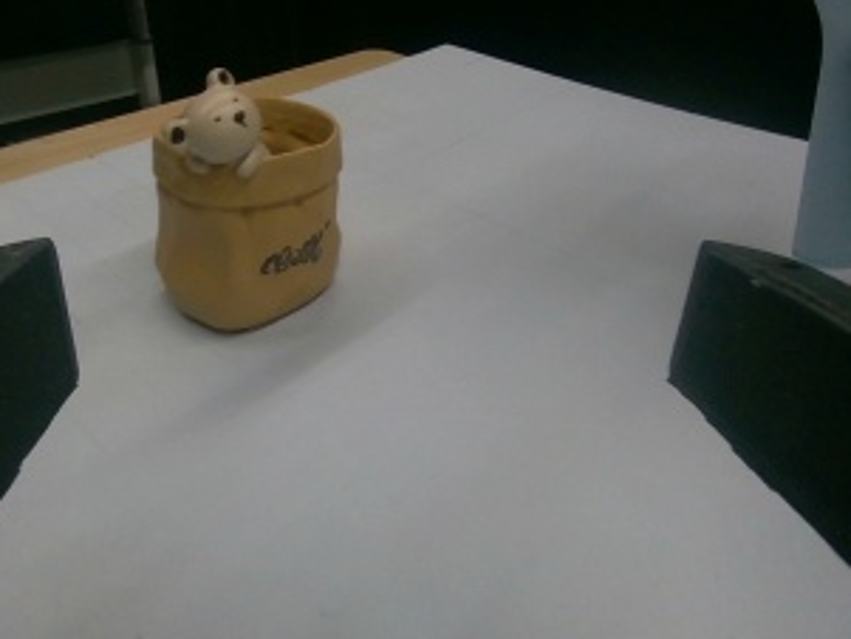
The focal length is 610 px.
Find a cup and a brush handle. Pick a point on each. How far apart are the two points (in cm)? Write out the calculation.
Cup: at (247, 227), depth ≈ 23.5 cm
Brush handle: at (843, 131), depth ≈ 24.1 cm
Gap across the image ≈ 23.9 cm
Depth gap = 24.1 − 23.5 = 0.6 cm
Total distance = √(gap across the image² + depth gap²) = √(23.9² + 0.6²) = 23.9 cm
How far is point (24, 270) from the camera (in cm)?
7.6
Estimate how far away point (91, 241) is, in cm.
32.0
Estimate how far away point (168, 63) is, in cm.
214.2
